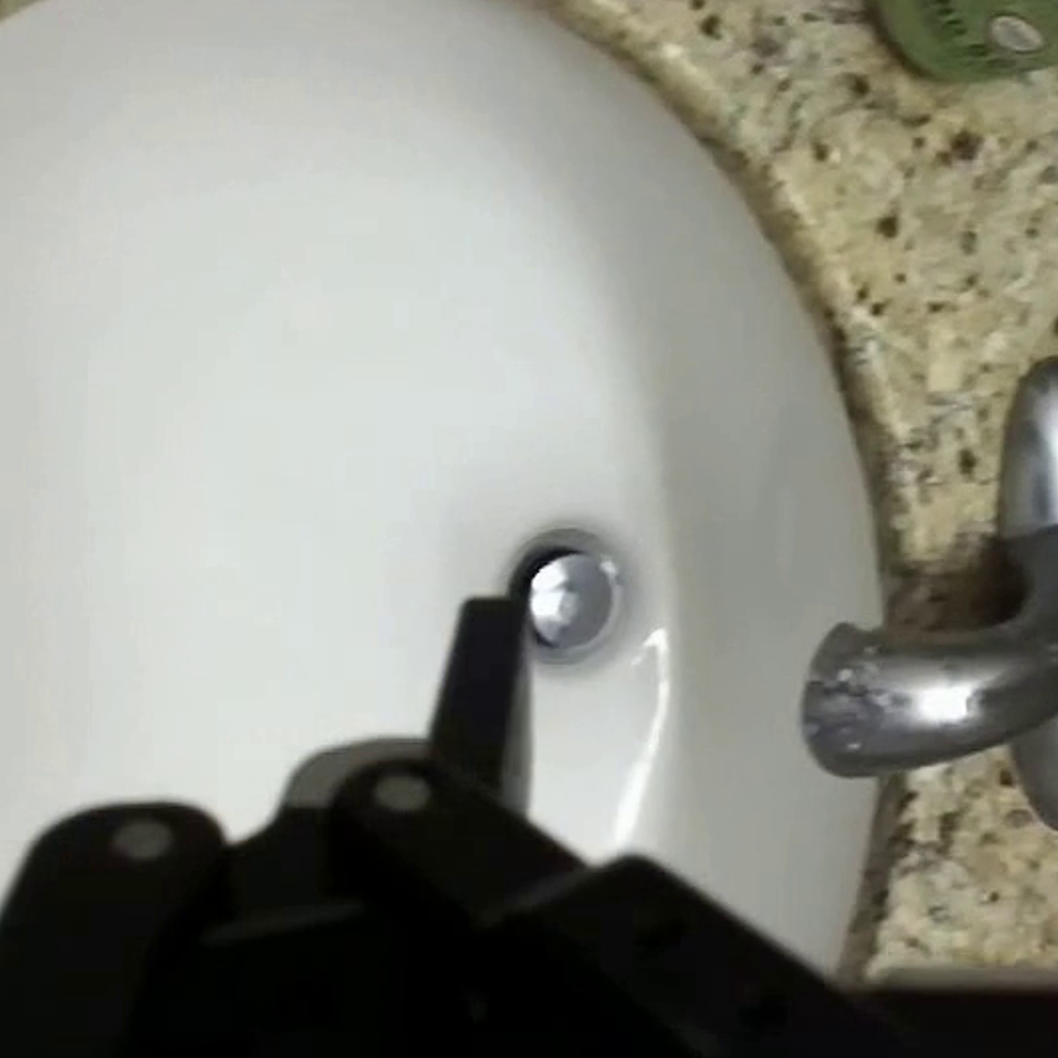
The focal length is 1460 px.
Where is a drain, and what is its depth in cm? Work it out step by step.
Position in the image: (571, 589)
Endpoints: (549, 533), (592, 652)
Span in the image = √((592 - 549)² + (652 - 533)²) = 127 px
Real span ≈ 5.1 cm
Distance from the camera = focal length × real span / span in the image = 1460 × 5.1 / 127 = 58.6 cm
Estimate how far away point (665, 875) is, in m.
0.098
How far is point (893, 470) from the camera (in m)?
0.460
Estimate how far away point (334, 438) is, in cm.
51.7
